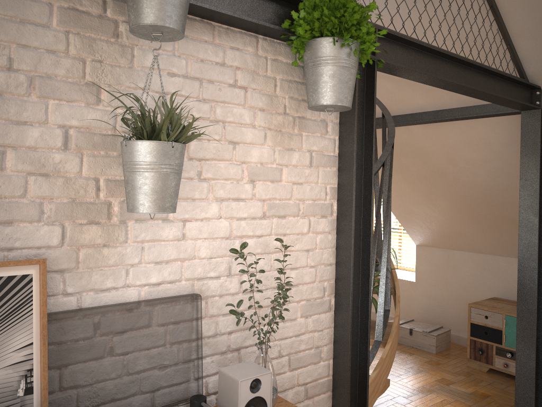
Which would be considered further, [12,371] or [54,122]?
[54,122]

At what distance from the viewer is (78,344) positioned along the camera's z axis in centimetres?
140

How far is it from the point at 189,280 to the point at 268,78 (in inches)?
32.9

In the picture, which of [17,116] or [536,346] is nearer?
[17,116]

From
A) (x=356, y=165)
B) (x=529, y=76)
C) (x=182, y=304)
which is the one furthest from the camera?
(x=529, y=76)

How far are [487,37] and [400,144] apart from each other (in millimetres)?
1724

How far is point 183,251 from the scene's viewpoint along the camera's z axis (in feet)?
5.37

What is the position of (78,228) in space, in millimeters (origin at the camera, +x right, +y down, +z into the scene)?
(-582, 134, 1414)

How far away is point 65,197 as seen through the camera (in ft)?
4.57

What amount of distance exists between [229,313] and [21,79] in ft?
3.44

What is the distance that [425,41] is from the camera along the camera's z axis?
3450mm

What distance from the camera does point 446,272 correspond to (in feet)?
18.4

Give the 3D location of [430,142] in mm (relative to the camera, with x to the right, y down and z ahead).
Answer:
(1458, -377, 4286)

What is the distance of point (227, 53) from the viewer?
1743 millimetres

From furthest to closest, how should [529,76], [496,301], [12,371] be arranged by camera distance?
1. [496,301]
2. [529,76]
3. [12,371]

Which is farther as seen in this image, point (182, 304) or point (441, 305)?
point (441, 305)

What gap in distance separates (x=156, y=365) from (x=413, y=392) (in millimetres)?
3272

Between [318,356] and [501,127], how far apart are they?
260 cm

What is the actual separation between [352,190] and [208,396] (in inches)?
39.5

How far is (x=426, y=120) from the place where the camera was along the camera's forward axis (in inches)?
155

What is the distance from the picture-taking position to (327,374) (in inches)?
82.4

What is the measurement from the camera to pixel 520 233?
10.9ft

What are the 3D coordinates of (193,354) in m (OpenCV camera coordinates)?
(-0.27, 0.60, 1.64)
